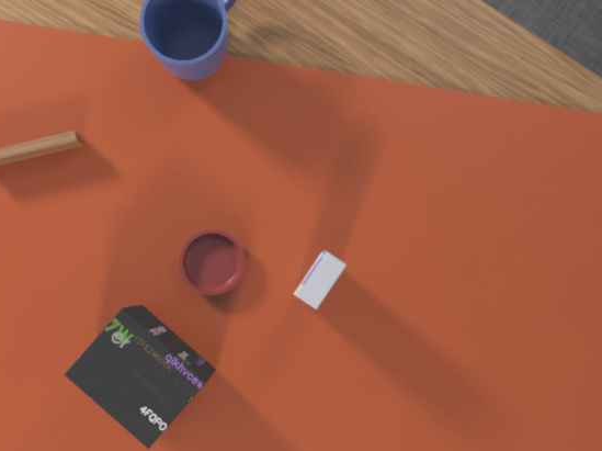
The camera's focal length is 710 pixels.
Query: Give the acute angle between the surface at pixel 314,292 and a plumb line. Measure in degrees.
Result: 90
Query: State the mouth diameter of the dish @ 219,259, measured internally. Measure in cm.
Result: 5.6
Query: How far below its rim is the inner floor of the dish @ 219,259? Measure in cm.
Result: 0.9
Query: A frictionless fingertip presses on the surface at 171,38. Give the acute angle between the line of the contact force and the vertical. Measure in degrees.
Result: 0
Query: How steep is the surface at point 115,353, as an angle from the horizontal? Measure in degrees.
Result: 0
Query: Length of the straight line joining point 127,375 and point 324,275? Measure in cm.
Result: 18.6
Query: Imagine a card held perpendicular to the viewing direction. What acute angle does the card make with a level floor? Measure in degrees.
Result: 5
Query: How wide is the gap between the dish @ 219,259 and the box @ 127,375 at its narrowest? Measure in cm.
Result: 4.4
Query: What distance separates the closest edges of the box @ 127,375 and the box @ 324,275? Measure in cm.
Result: 10.4
